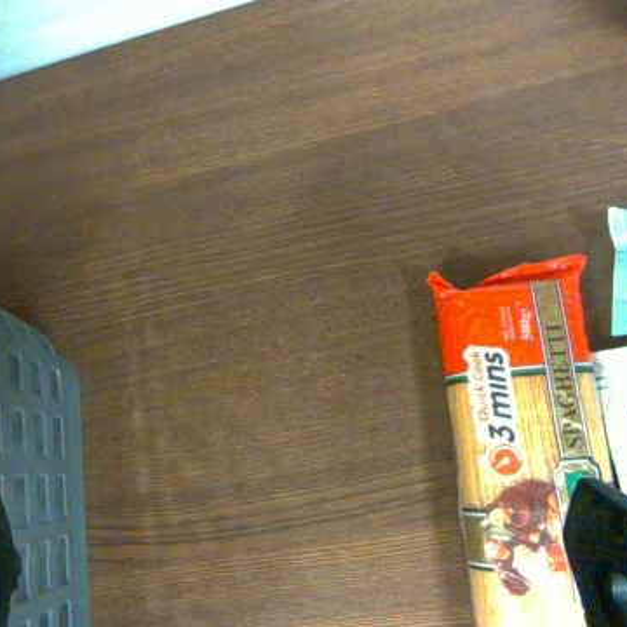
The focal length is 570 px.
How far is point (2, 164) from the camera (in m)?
0.484
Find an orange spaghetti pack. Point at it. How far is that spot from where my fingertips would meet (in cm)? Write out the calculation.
Where the fingertips would meet: pixel (284, 515), depth ≈ 9.5 cm
Orange spaghetti pack: pixel (519, 373), depth ≈ 32.2 cm
Forward = object depth - fingertip depth = 32.2 - 9.5 = 22.7 cm
Right of the fingertips ≈ 13.2 cm
Down from the fingertips ≈ 0.0 cm
Distance = sqrt(forward^2 + right^2 + down^2) = sqrt(22.7^2 + 13.2^2 + 0.0^2) = 26.3 cm
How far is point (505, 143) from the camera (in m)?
0.398
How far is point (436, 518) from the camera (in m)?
0.346
